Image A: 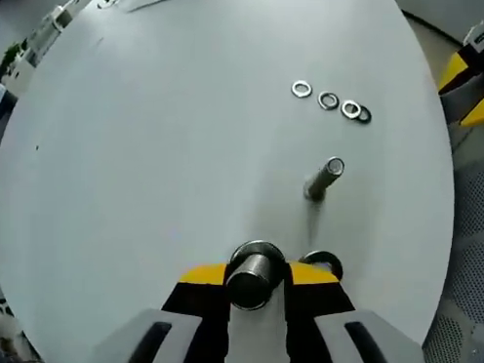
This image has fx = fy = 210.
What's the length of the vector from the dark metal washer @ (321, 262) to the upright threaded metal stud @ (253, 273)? 74 mm.
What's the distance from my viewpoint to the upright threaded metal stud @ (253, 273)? 84 mm.
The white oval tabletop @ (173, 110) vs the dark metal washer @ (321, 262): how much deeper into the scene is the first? 52 mm.
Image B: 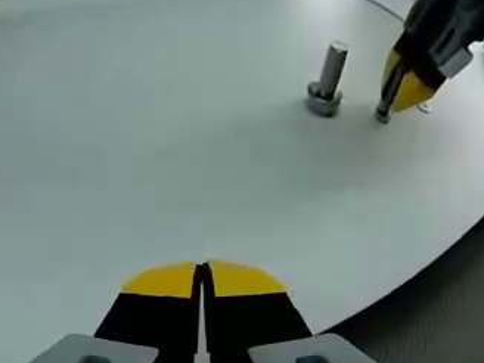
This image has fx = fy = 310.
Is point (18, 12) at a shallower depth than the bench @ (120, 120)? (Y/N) N.
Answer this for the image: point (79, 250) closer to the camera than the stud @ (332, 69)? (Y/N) Y.
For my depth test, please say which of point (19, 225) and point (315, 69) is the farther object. Point (315, 69).
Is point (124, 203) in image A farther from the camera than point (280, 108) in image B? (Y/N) N.
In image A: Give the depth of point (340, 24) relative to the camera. 186 mm.
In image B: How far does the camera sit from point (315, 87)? 284 mm.
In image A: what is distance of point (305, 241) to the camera 141 mm.
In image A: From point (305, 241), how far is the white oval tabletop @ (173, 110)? 166 mm.
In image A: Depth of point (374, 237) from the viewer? 132 mm.
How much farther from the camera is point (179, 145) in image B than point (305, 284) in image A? 166 mm.
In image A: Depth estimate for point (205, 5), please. 236 mm.
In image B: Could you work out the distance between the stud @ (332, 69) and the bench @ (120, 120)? 193 mm.
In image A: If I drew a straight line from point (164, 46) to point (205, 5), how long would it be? 110 mm.
